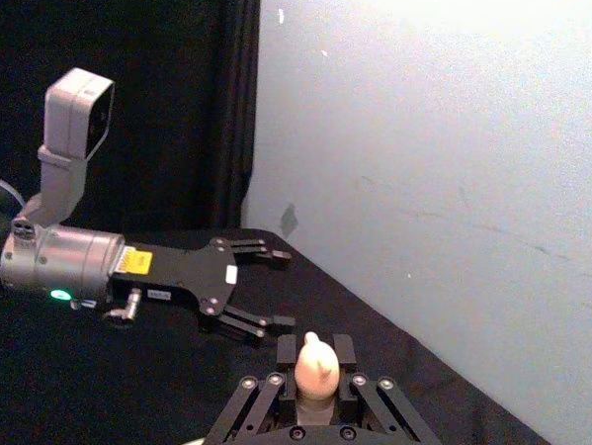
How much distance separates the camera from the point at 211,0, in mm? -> Roughly 851 millimetres
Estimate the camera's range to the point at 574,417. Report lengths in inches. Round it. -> Roughly 14 inches
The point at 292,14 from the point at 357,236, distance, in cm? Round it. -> Roughly 47 centimetres
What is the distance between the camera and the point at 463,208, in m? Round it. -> Roughly 0.46 metres
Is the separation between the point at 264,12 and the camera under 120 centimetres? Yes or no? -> Yes
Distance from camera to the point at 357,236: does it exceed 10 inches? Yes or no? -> Yes
